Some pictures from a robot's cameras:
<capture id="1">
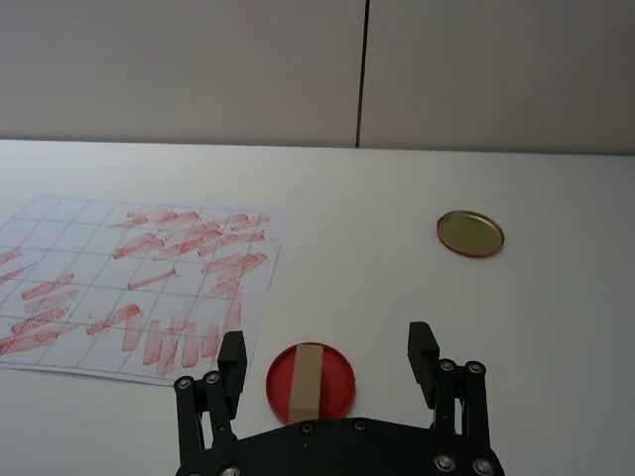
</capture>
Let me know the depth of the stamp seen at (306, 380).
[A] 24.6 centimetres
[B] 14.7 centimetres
[A] 24.6 centimetres
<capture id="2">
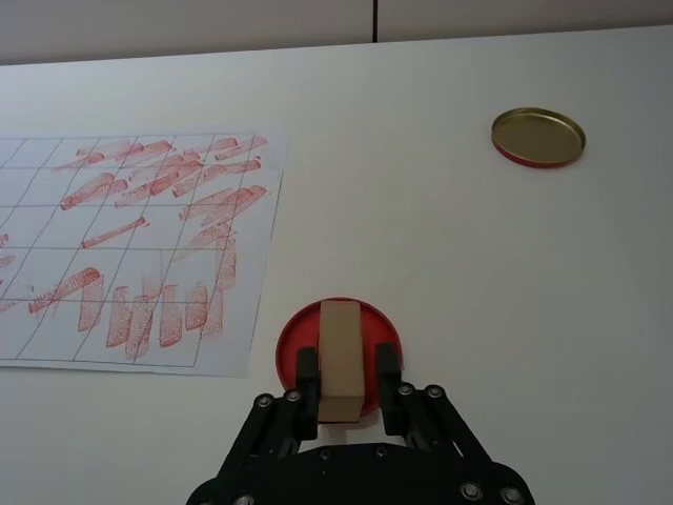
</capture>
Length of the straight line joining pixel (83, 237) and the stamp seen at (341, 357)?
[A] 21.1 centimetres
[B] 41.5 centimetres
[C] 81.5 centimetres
[A] 21.1 centimetres
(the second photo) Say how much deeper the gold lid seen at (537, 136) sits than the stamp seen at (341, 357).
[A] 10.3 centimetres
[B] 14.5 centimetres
[B] 14.5 centimetres
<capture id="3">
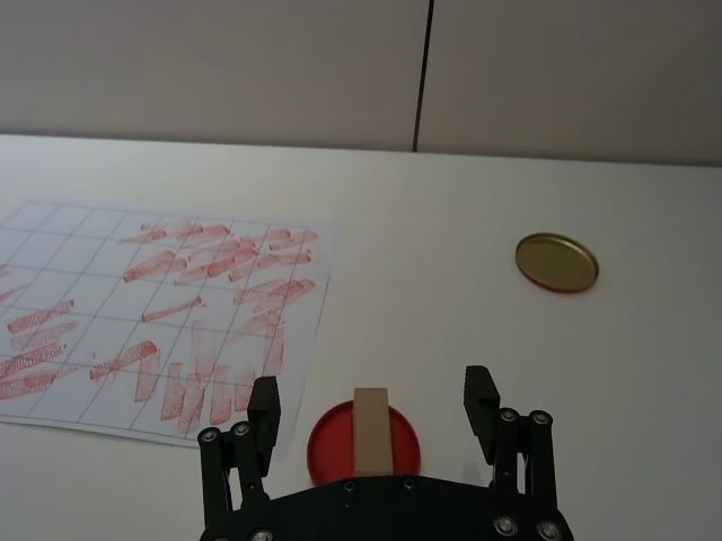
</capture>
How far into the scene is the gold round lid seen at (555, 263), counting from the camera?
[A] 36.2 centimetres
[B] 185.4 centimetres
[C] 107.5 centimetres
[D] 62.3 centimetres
[A] 36.2 centimetres
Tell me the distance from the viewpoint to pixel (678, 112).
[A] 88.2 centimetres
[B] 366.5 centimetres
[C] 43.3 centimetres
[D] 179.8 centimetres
[C] 43.3 centimetres
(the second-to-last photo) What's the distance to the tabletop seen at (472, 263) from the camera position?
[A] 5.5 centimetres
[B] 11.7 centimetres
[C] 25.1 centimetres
[C] 25.1 centimetres
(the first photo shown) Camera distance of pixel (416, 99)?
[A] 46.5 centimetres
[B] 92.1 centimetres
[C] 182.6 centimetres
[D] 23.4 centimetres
[A] 46.5 centimetres
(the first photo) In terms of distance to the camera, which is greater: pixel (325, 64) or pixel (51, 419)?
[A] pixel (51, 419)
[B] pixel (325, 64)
[B] pixel (325, 64)
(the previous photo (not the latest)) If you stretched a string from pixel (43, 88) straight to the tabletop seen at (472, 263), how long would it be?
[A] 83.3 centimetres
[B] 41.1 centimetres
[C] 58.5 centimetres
[B] 41.1 centimetres
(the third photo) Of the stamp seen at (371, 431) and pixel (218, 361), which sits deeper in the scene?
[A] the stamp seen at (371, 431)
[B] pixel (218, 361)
[B] pixel (218, 361)
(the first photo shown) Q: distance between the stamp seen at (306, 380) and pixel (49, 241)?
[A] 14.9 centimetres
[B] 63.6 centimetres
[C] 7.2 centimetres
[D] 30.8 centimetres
[D] 30.8 centimetres
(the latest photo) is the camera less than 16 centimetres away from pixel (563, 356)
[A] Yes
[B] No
[B] No
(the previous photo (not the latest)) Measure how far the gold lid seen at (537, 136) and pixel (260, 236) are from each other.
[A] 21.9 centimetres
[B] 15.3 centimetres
[A] 21.9 centimetres
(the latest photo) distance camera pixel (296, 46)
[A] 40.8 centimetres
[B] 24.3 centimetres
[A] 40.8 centimetres
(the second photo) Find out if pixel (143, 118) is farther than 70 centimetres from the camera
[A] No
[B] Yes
[A] No
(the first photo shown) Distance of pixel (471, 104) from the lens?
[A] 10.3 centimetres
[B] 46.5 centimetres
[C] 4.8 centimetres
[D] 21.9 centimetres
[B] 46.5 centimetres
